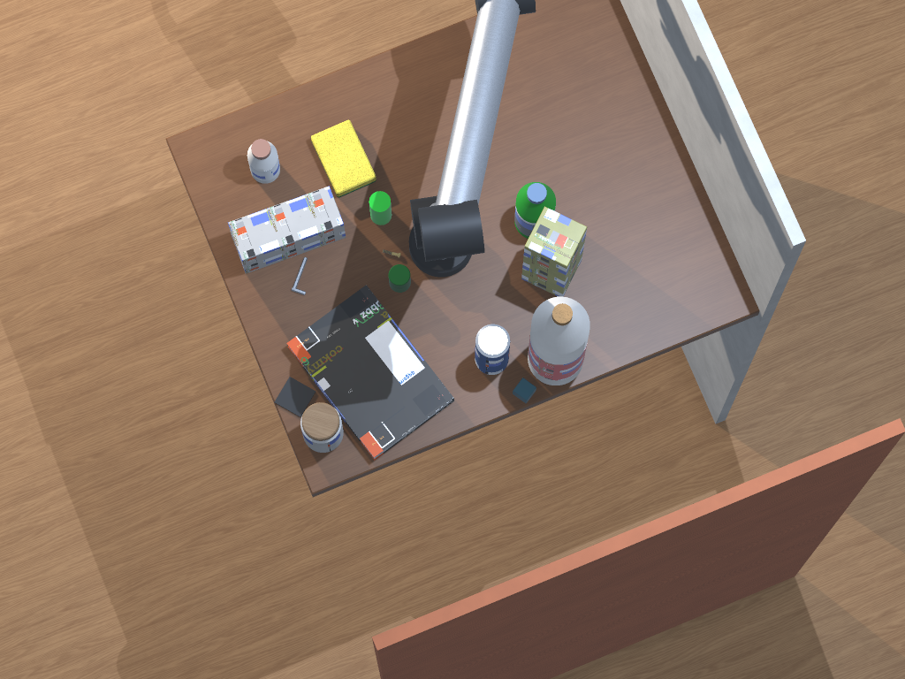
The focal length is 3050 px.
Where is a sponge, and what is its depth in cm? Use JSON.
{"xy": [343, 158], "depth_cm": 483.4}
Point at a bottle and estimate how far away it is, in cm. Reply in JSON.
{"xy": [263, 161], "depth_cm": 475.6}
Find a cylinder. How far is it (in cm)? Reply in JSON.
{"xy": [399, 278], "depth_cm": 476.9}
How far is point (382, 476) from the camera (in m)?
5.648
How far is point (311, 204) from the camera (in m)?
4.756
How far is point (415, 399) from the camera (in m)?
4.748
